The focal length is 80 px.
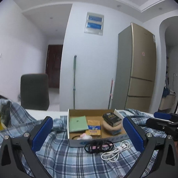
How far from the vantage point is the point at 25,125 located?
18.1 centimetres

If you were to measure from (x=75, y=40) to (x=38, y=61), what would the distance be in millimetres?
2334

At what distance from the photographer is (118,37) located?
1.28 meters

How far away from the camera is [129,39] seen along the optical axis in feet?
3.12

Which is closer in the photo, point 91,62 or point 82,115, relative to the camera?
point 82,115

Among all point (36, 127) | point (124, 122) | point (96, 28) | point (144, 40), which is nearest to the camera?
point (36, 127)

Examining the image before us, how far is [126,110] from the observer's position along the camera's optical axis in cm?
53.2

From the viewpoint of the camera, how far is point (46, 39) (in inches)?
121.90

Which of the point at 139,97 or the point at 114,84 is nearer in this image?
the point at 139,97

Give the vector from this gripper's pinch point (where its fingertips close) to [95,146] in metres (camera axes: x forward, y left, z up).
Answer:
(0.070, -0.021, -0.124)

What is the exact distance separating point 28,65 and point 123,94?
269.7cm

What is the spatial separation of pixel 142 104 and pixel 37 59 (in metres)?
3.46

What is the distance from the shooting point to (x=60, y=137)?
0.808 ft

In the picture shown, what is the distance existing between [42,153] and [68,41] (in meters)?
1.47

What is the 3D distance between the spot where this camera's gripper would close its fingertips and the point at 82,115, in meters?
0.27

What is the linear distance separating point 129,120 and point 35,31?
10.594ft

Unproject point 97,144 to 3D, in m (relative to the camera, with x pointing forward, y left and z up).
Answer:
(0.201, -0.026, -0.159)

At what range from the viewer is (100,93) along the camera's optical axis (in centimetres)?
148.7

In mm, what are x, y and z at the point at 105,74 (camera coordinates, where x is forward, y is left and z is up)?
(1435, -289, 245)

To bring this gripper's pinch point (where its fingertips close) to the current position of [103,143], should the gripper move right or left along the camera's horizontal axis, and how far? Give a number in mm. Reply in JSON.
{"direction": "right", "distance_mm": 45}

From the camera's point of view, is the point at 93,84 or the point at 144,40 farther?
the point at 93,84

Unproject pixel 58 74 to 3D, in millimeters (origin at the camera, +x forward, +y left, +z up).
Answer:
(3765, 1436, 679)

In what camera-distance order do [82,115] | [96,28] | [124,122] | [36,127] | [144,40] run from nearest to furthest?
[36,127]
[124,122]
[82,115]
[144,40]
[96,28]

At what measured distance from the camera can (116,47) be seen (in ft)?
4.44

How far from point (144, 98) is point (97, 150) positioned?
1.21m

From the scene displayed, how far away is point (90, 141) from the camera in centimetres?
20.8

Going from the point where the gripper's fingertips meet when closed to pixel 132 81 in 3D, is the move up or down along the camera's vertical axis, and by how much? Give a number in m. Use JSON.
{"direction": "up", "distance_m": 0.138}
